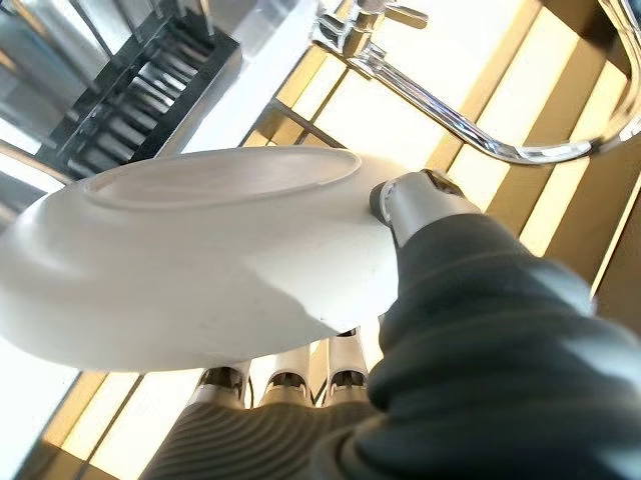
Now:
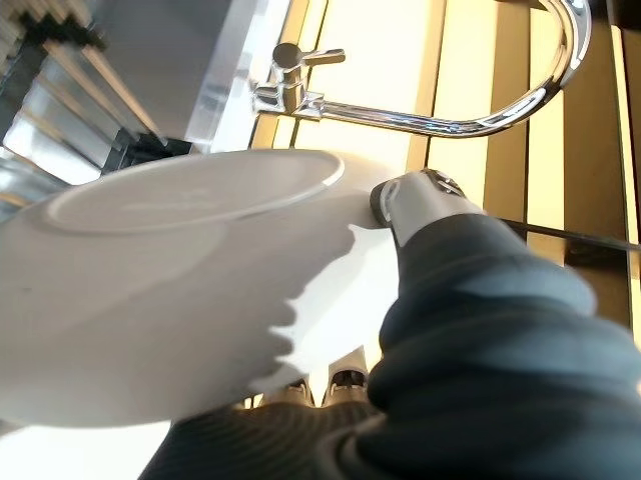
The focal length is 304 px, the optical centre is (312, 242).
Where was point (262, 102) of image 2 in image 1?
[322, 33]
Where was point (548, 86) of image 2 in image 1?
[594, 143]
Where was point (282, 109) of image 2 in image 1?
[340, 50]
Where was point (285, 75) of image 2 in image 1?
[360, 16]
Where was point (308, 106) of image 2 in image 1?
[365, 59]
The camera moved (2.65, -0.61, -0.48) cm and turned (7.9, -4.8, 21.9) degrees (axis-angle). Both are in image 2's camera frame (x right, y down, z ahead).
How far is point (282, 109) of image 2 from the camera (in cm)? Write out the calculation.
In image 1: (340, 50)
Lens distortion: small
Corrected for the turn = (340, 50) rotated by (-7.9, 4.8, -21.9) degrees = (301, 102)
Parallax in x = 301 - 282 = 19 px
Pixels from centre = 301 - 312 = -11 px
Depth = (focal length · move right - pixels from centre · move ahead) / parallax = (304 · 2.65 - (-11) · (-0.48)) / 19 = (805.6 - 5.28) / 19 = 800.32 / 19 = 42.1 cm
